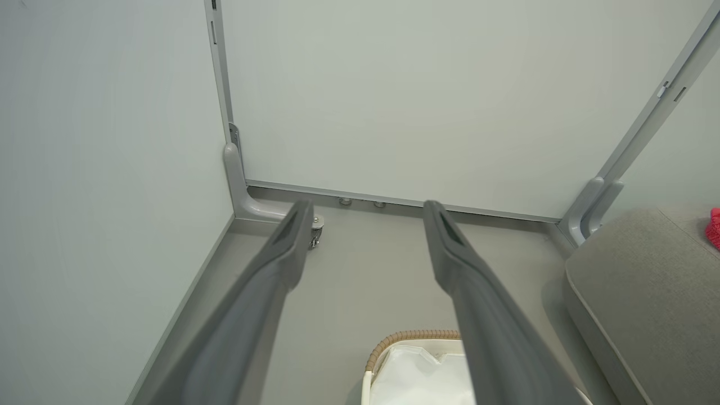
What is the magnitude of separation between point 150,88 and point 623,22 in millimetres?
822

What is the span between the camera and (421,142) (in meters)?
0.67

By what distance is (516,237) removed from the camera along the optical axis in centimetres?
83.3

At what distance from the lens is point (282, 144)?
671 millimetres

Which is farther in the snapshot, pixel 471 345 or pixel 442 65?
pixel 442 65

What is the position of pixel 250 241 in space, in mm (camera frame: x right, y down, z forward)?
(-272, 119, 677)

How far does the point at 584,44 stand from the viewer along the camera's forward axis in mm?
534

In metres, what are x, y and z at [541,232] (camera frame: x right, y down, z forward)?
(0.588, 0.127, 0.868)

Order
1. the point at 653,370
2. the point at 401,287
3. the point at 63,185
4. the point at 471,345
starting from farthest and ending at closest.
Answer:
1. the point at 401,287
2. the point at 653,370
3. the point at 63,185
4. the point at 471,345

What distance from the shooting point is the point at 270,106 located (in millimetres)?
613

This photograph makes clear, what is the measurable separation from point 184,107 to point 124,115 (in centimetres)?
11.4

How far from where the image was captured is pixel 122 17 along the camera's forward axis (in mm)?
258

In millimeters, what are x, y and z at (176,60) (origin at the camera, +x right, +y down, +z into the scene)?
(-244, -178, 355)

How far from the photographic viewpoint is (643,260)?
0.43 metres

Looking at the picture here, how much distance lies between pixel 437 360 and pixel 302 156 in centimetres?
52.0

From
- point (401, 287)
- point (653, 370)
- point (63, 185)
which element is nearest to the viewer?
point (63, 185)

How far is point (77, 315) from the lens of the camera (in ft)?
0.82

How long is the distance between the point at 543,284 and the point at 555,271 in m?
0.08

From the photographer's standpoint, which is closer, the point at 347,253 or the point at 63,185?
the point at 63,185

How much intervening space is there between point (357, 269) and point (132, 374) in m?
0.44

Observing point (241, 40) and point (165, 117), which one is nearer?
point (165, 117)

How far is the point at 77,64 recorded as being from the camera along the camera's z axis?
221 millimetres

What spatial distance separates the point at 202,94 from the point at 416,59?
1.332 ft
